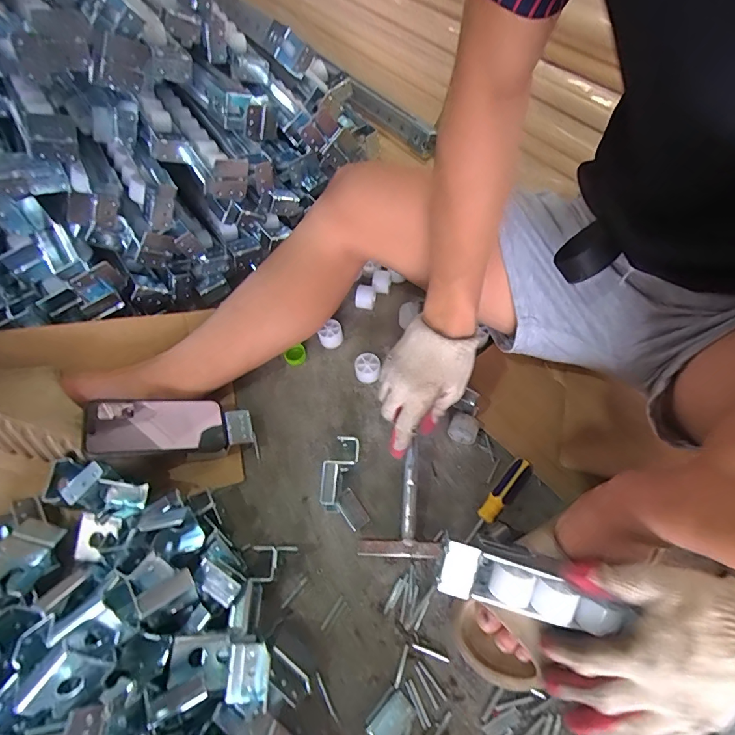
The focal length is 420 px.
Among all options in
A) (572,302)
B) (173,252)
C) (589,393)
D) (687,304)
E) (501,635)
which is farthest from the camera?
(173,252)

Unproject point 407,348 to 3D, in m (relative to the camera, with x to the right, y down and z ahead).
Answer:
(0.044, -0.021, 0.463)

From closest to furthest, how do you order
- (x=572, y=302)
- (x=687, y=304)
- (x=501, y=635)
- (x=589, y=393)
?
(x=687, y=304), (x=501, y=635), (x=572, y=302), (x=589, y=393)

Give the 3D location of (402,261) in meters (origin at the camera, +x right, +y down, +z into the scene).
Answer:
(0.046, -0.138, 0.547)

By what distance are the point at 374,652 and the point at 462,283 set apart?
1.281 feet

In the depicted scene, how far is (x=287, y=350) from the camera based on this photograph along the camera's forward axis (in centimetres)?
59.7

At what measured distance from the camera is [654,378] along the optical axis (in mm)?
414

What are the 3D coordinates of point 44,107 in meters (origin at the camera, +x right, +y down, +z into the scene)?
(-0.401, -0.322, 0.519)

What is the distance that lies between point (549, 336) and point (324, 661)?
0.425 meters

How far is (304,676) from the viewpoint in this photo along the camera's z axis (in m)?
0.398

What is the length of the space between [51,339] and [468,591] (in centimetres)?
54.9

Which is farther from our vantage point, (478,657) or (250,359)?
(250,359)

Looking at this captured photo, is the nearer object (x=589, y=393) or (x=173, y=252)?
(x=589, y=393)

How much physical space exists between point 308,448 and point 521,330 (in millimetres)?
299

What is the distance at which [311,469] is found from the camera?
1.720ft

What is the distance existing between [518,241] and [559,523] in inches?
12.00

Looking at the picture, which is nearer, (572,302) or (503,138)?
(503,138)

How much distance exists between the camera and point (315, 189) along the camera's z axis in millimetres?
654

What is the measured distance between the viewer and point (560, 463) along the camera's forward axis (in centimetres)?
50.6

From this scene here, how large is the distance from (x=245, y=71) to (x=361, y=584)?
0.714 metres

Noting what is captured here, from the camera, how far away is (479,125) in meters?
0.369

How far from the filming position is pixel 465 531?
483 millimetres

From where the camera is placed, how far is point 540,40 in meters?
0.328
